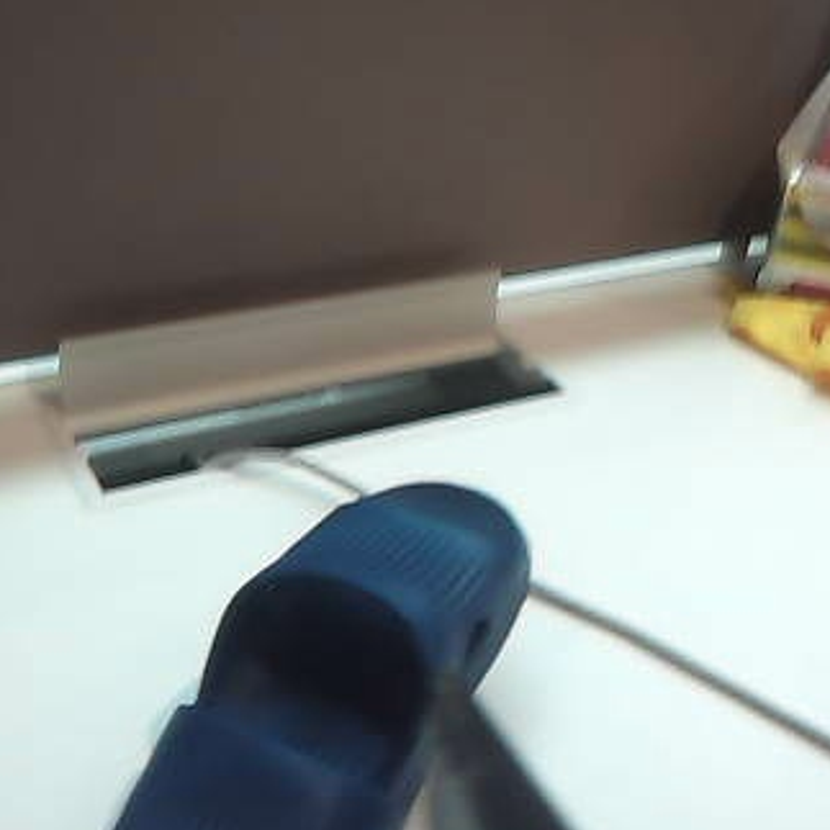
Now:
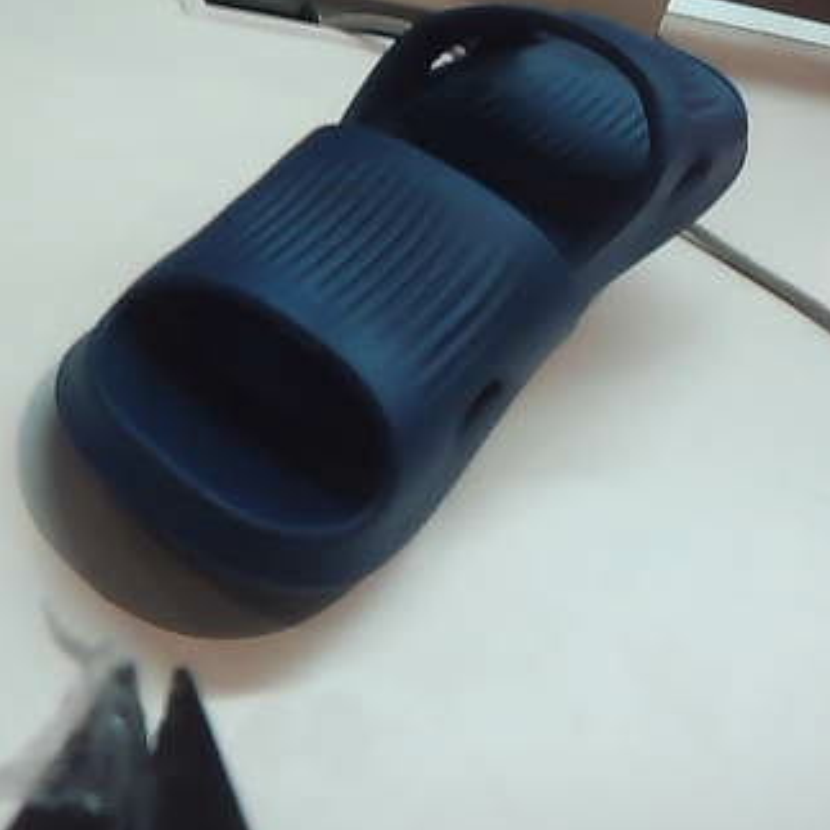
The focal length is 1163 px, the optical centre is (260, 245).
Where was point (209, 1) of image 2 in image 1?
[105, 485]
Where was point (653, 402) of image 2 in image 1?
hidden
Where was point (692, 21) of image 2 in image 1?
[525, 299]
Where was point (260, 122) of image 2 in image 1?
[163, 617]
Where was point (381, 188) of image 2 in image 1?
[230, 780]
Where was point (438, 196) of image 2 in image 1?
[272, 774]
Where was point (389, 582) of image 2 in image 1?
out of view
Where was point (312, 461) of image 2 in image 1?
out of view
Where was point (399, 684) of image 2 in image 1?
out of view
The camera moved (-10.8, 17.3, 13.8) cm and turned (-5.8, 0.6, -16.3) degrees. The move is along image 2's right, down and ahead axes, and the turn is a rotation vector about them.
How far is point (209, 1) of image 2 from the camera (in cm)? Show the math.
In image 1: (105, 485)
Lens distortion: small
Without the rotation = (105, 485) rotated by (5.8, -0.6, 16.3) degrees = (51, 312)
Parallax in y = 312 − 1 = 311 px
Pixels from centre = 312 − 245 = 67 px
Depth = (focal length × move down − pixels from centre × move ahead) / parallax = (1163 × 17.3 − 67 × 13.8) / 311 = (20119.9 − 924.6) / 311 = 19195.3 / 311 = 61.7 cm
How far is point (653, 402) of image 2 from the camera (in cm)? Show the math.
In image 1: hidden, so can't triangulate
Depth by eye ≈ 44.8 cm
